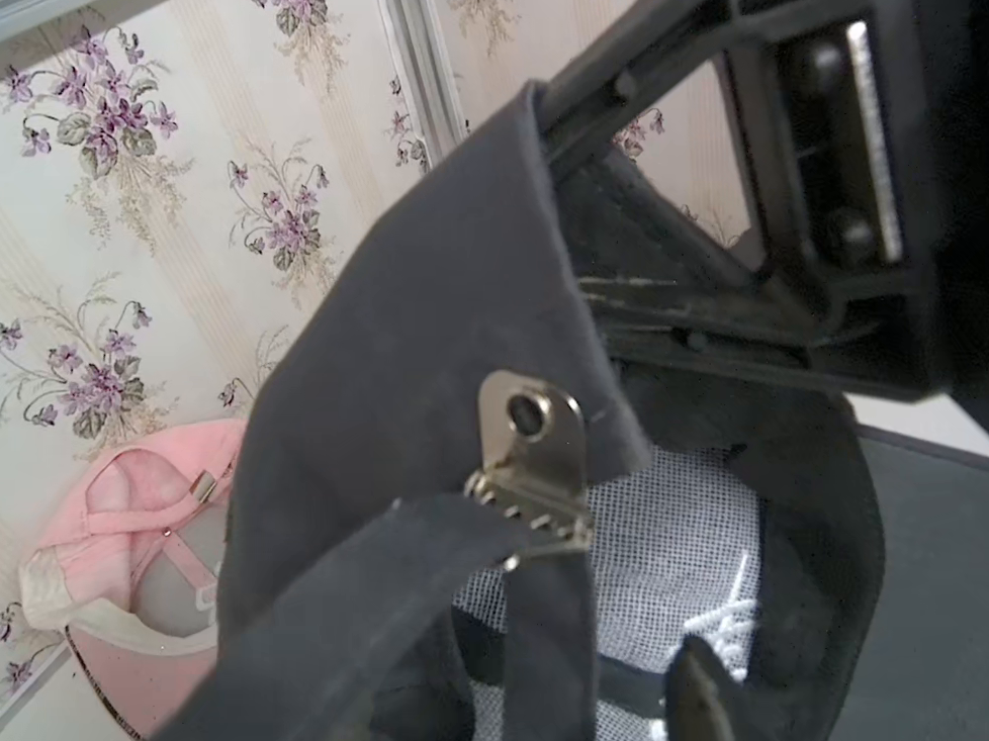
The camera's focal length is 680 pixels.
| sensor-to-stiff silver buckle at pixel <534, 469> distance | 3.3 in |
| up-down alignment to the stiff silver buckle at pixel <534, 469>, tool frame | up: 1.2 in |
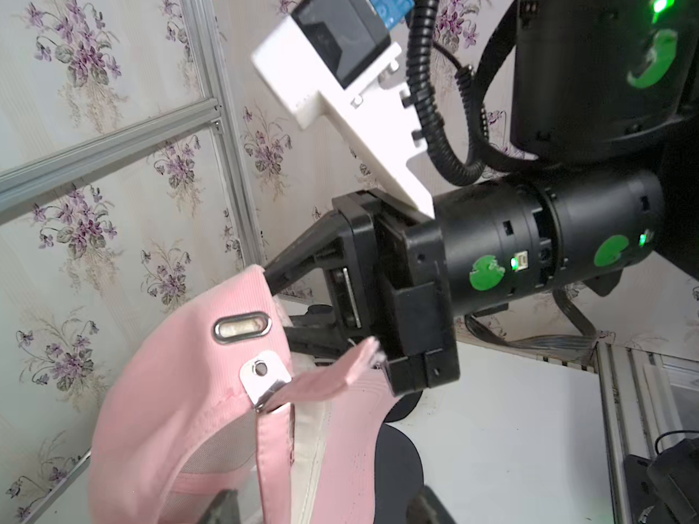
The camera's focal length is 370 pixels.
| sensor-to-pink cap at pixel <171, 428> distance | 5.6 in |
